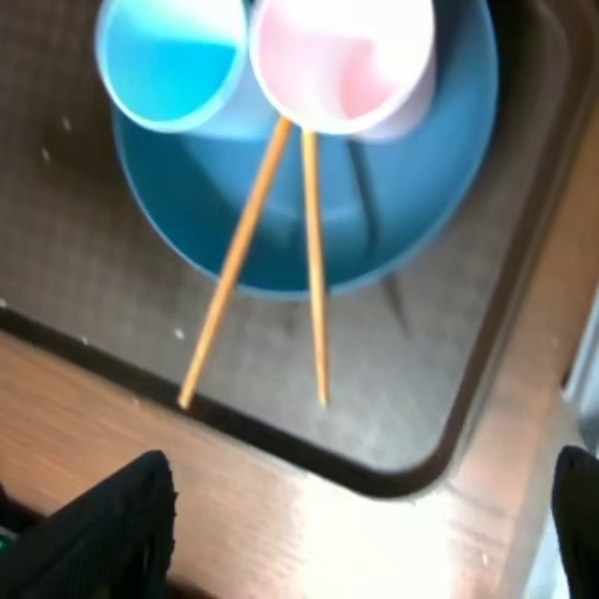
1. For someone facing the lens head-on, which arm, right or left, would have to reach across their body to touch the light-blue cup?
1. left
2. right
1
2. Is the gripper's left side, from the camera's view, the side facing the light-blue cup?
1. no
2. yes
2
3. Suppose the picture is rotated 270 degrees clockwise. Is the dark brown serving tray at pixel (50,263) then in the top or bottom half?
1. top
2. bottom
2
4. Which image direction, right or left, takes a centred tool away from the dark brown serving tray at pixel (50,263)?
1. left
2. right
2
